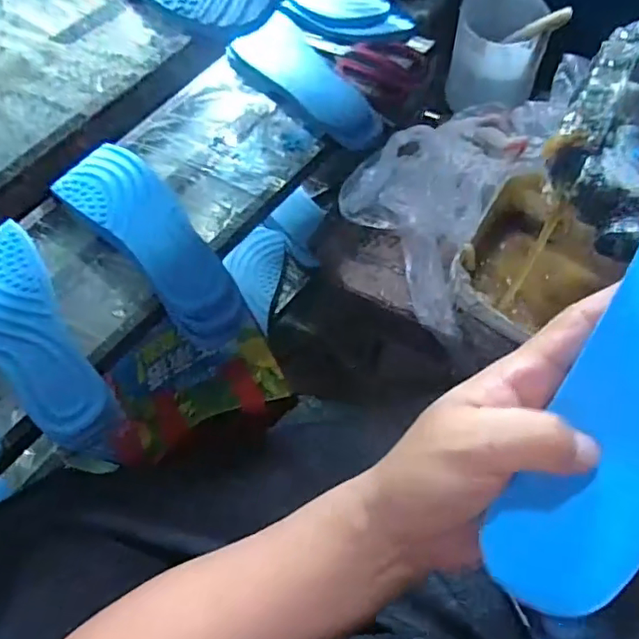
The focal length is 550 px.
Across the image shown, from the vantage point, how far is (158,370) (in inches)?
22.59

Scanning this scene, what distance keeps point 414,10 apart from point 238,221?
1.149 feet

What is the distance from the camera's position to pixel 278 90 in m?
0.663

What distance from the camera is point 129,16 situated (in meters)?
0.450

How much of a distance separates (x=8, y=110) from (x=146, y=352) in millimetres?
245

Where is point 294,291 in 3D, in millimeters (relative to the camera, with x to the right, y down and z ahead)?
(-34, -33, 779)

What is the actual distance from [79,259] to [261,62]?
1.005ft

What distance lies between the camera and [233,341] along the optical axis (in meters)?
0.616

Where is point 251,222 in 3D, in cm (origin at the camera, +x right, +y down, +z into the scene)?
(-7.0, -9.7, 59.6)

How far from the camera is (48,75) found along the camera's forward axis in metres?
0.413

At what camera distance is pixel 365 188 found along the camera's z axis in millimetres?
514

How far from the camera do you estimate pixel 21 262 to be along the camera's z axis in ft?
1.790

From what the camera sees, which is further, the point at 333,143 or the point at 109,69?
the point at 333,143

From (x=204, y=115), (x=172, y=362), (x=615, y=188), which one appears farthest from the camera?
(x=204, y=115)

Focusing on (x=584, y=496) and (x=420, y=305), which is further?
(x=420, y=305)

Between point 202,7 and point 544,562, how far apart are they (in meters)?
0.420

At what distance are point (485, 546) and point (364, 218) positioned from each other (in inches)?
13.82

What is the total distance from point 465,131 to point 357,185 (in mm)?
125

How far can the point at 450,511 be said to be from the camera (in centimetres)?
23.5

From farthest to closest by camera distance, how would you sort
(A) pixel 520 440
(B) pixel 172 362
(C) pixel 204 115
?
(C) pixel 204 115
(B) pixel 172 362
(A) pixel 520 440

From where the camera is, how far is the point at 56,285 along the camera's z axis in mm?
550

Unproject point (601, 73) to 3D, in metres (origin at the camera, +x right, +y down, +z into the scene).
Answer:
(0.168, -0.143, 0.342)

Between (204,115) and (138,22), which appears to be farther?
(204,115)
